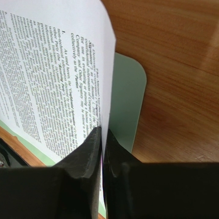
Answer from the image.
I need to move sideways to line up with the paper located at (x=34, y=69), and the move is 6.2 cm to the left.
Counting only the direction the gripper points, the paper located at (x=34, y=69) is ahead of the jaw tips by 6.0 cm.
